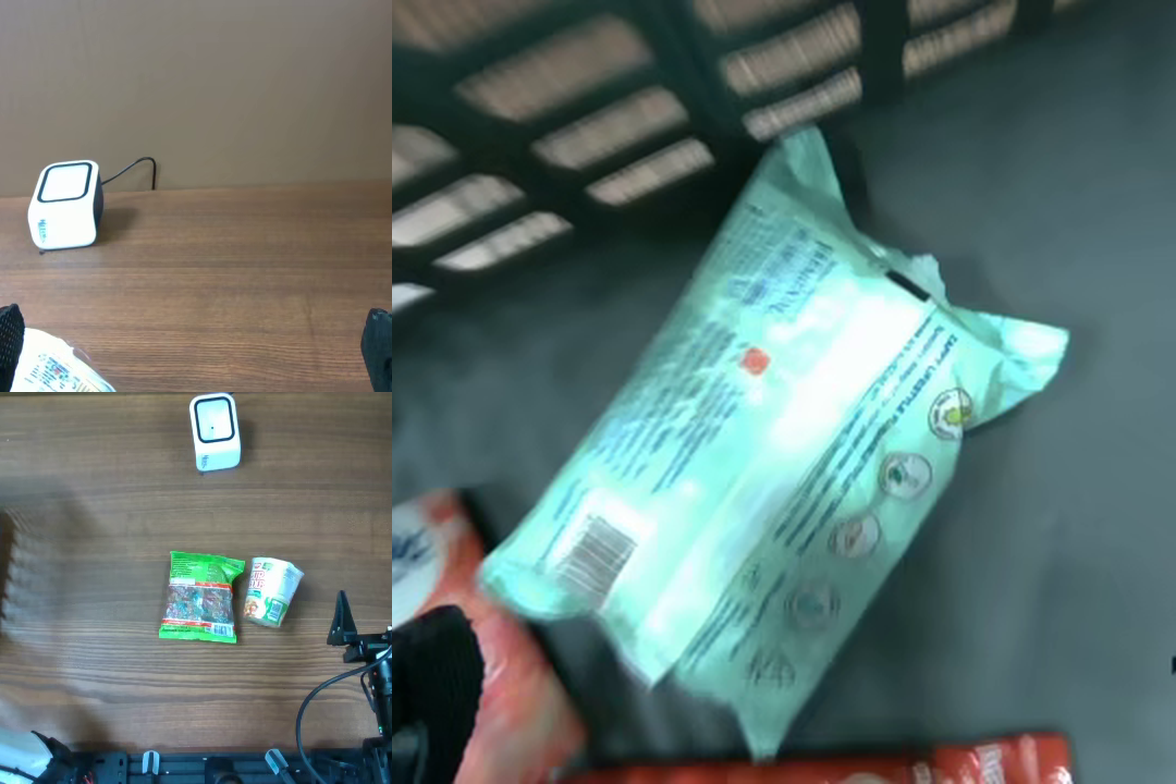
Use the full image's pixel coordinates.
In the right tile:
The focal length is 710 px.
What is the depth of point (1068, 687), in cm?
18.5
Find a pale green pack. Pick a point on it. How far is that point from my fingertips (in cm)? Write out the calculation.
Where the fingertips would meet: pixel (828, 643), depth ≈ 9.5 cm
Pale green pack: pixel (787, 436), depth ≈ 15.5 cm
Ahead = object depth - fingertip depth = 15.5 - 9.5 = 6.0 cm
Right of the fingertips ≈ -0.9 cm
Down from the fingertips ≈ -2.4 cm
Total distance = √(ahead² + right² + down²) = √(6.0² + (-0.9)² + (-2.4)²) = 6.5 cm
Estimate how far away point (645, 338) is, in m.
0.183
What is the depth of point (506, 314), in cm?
18.2
